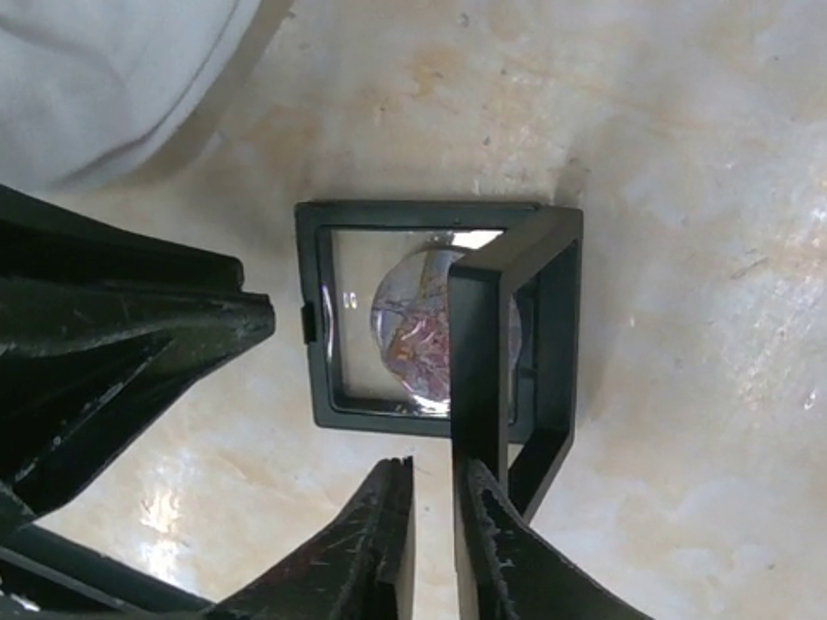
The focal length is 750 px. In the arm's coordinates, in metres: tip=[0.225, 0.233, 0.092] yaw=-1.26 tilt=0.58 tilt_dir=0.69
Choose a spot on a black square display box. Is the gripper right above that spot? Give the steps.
Black square display box: pixel (539, 387)
Spot straight below the gripper: (498, 352)
Error right in the image ≈ 0.014 m
Error up in the image ≈ -0.006 m
Image right, in the arm's axes = (cos(yaw), sin(yaw)) = (cos(-1.26), sin(-1.26)) = (0.306, -0.952)
Image up, in the arm's axes = (-sin(yaw), cos(yaw)) = (0.952, 0.306)
Move = error right × image right + error up × image up = 0.014 × (0.306, -0.952) + (-0.006) × (0.952, 0.306) = (-0.001, -0.015) m
Target = tip + move = (0.225, 0.233) + (-0.001, -0.015) = (0.224, 0.218) m
Distance to move = √((-0.001)² + (-0.015)²) = 0.015 m
Lined up (within 0.02 m)? 0.015 < 0.02, so yes
